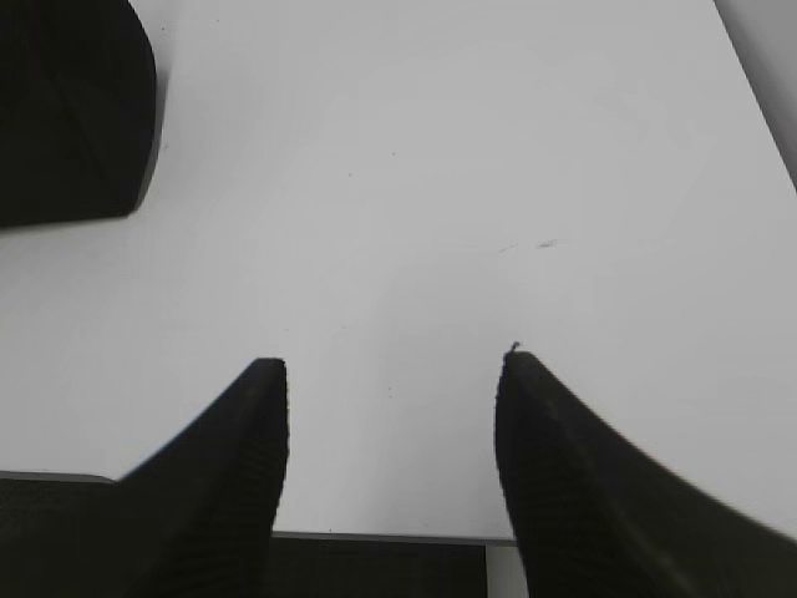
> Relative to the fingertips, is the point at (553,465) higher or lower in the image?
lower
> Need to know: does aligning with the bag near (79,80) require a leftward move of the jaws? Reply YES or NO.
YES
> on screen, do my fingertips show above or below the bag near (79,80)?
below
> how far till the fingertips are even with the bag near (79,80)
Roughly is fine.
0.27 metres
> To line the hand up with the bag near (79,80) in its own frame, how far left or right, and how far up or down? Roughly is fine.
left: 0.17 metres / up: 0.03 metres
